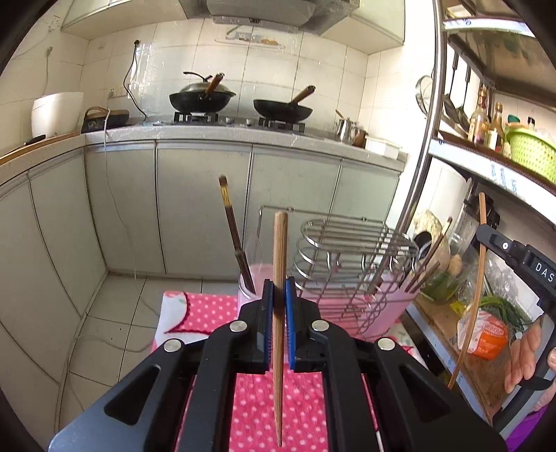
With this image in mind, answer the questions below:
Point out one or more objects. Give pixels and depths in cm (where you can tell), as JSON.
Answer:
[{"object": "pink dotted cloth", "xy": [209, 308], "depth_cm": 38.7}, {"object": "wooden chopstick", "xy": [280, 250], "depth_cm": 12.1}, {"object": "wire dish rack", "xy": [348, 243]}, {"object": "steel shelf pole", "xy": [422, 168], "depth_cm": 45.9}]

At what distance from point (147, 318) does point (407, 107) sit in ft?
5.593

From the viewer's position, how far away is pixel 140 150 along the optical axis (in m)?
0.689

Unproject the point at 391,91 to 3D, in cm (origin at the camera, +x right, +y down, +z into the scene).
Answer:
(69.0, -84.3, 97.5)

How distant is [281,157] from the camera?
2.766 feet

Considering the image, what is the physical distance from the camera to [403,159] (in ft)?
3.106

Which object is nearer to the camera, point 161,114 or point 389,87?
point 389,87

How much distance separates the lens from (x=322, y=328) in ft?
0.259

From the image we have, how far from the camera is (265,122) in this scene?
40.33 inches

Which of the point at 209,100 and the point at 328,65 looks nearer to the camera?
the point at 209,100

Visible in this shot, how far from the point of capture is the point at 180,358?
0.204 ft

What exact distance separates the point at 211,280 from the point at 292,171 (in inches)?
27.62

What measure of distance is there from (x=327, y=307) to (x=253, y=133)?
67.0 cm

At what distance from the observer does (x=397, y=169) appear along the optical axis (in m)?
0.966

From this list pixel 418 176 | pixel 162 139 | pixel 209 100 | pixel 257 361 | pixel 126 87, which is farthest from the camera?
pixel 126 87

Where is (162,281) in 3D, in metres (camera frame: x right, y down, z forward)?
(-0.629, 0.282, 1.010)

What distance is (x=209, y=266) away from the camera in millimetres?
1036
